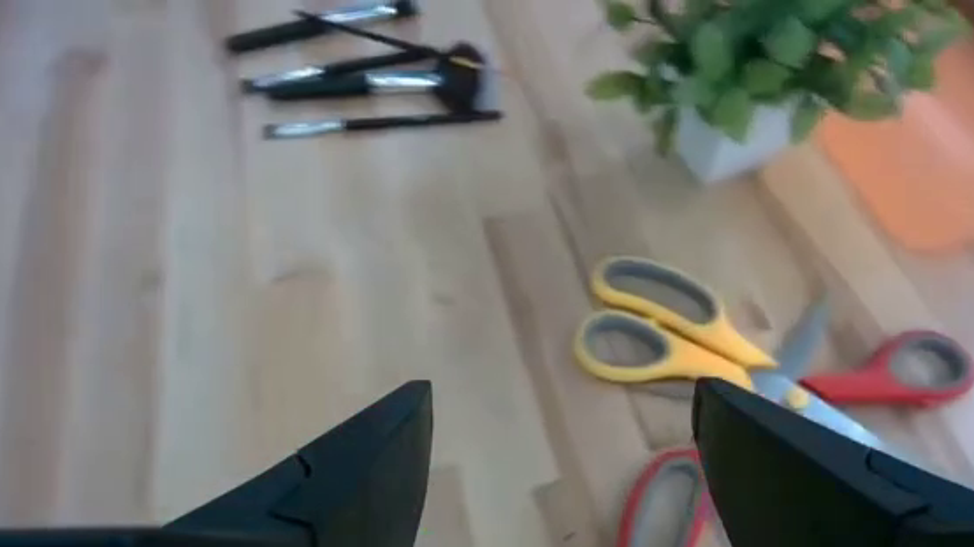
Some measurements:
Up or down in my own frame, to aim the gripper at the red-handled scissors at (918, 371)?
down
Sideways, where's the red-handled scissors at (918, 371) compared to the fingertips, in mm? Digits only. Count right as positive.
+190
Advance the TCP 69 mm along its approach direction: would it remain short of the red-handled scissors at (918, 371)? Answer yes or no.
Yes
